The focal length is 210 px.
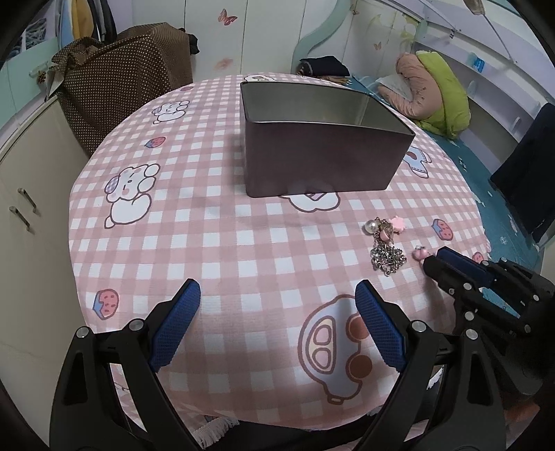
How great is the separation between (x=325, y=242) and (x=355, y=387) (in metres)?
0.104

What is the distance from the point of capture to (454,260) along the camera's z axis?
130 millimetres

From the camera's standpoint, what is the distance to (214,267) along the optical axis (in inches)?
5.22

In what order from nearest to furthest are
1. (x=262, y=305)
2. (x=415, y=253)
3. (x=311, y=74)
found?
1. (x=262, y=305)
2. (x=415, y=253)
3. (x=311, y=74)

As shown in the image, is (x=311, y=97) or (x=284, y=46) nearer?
(x=311, y=97)

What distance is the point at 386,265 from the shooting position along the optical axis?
145mm

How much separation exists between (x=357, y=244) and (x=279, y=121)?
10.4 centimetres

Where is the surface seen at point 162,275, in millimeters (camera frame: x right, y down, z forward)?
(-77, 35, 124)

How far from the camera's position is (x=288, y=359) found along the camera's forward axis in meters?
0.103

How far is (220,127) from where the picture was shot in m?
0.235

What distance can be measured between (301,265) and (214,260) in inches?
2.28

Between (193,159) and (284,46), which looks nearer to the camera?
(193,159)

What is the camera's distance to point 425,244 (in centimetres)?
16.0

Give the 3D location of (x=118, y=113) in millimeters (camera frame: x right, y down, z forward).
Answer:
(-599, -415, 553)

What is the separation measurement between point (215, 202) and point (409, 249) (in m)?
0.166

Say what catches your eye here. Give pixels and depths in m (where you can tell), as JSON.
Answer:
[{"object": "white cabinet", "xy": [31, 215]}, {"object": "silver chain", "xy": [387, 258]}, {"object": "small chain", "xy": [420, 254]}, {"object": "pink checked cloth", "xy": [222, 243], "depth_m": 0.144}, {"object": "brown dotted bag", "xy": [128, 76], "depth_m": 0.461}, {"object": "open grey metal tin", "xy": [323, 156], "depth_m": 0.149}]

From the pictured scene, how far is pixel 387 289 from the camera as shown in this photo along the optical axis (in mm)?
133

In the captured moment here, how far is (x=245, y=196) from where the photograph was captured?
0.564 ft
